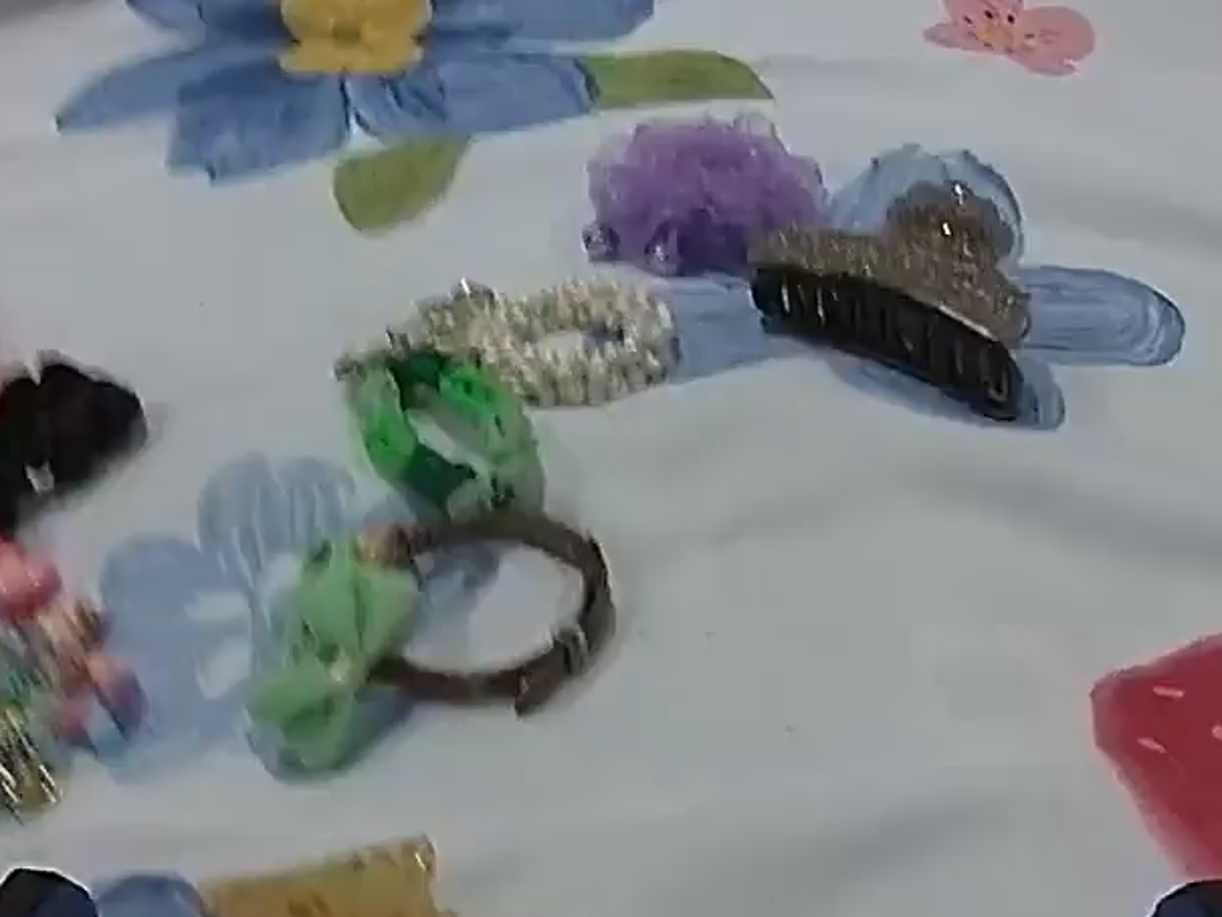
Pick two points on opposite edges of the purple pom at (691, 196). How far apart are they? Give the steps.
Real span ≈ 8.2 cm
Edges: (593, 200), (823, 193)
Span in the image = sqrt((823 - 593)^2 + (200 - 193)^2) = 230 px
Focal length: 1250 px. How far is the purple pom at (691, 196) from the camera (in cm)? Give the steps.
Distance from the camera = focal length * real span / span in the image = 1250 * 8.2 / 230 = 44.6 cm
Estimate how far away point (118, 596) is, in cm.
33.7
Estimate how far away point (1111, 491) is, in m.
0.307
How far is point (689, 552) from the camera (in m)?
0.314
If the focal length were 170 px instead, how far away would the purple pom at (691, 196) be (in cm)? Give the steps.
Distance from the camera = focal length * real span / span in the image = 170 * 8.2 / 230 = 6.1 cm
